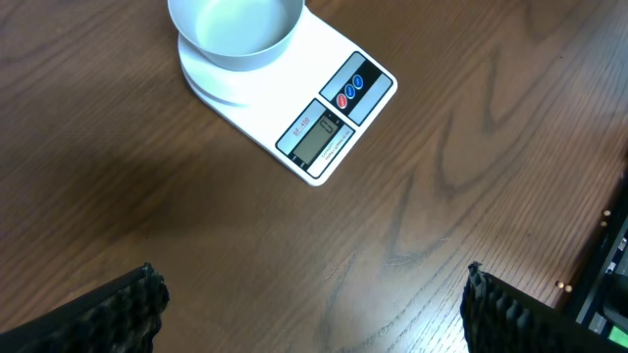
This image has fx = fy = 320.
Q: So how far away from us is the spot at <349, 319> in this picture? Tell me briefly.
A: About 30.8 cm from the camera.
Q: Does the spot at <233, 164> fall at a range of less than 20 cm from the camera? True or false?
A: false
Q: What's the z-distance of the spot at <351, 120> from the camera? Answer in a sentence.
A: I'd estimate 33.6 cm.
Q: Estimate the real-world distance between the spot at <258, 288> and the spot at <205, 264>. Answer in a sentence.
A: That's roughly 5.7 cm.
Q: Report the depth value at the spot at <258, 288>. Tell me briefly.
A: Approximately 30.8 cm.
Q: the depth at the spot at <199, 19>? Answer in a sentence.
A: It's 31.5 cm away.
Q: In this picture, how far from the camera is the spot at <129, 139>? Answer in a sentence.
A: I'd estimate 33.2 cm.
Q: Say the depth of the spot at <205, 264>. Tell me briefly.
A: Around 31.0 cm.
